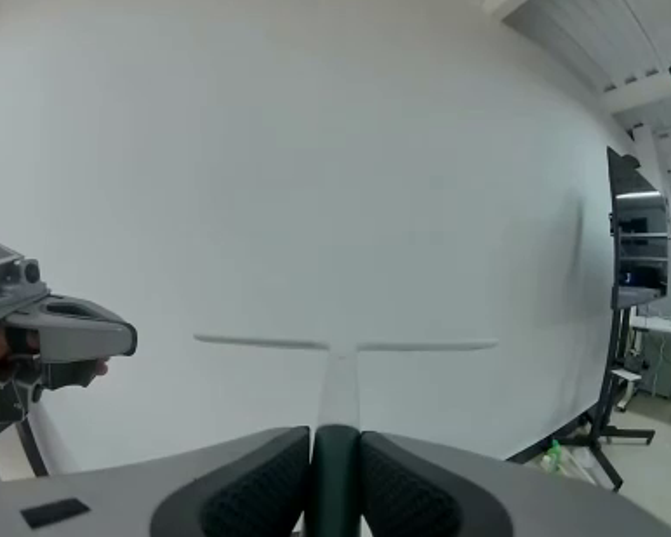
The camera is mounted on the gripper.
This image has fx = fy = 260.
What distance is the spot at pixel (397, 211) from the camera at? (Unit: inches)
I'd say 34.4 inches.

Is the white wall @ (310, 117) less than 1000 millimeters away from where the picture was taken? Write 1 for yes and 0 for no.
1

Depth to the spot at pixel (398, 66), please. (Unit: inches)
Somewhere near 35.3 inches.

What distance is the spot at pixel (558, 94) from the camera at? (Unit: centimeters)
Close to 122.2 centimeters.

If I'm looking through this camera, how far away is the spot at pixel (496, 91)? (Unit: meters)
1.039 meters from the camera.

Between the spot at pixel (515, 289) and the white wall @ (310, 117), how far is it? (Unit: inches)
Around 42.1 inches.

